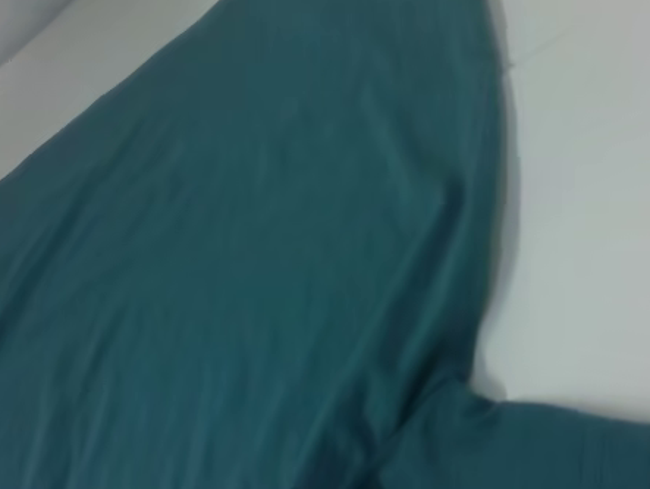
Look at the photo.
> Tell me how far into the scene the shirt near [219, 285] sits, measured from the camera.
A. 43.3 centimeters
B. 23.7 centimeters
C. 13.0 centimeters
A. 43.3 centimeters
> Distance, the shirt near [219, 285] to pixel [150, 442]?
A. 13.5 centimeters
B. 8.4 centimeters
B. 8.4 centimeters
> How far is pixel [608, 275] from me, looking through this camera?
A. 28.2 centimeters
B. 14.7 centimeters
A. 28.2 centimeters
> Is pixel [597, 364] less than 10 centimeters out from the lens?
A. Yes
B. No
B. No
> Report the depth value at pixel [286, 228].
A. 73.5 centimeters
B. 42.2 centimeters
B. 42.2 centimeters
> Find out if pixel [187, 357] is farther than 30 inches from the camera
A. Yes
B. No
B. No
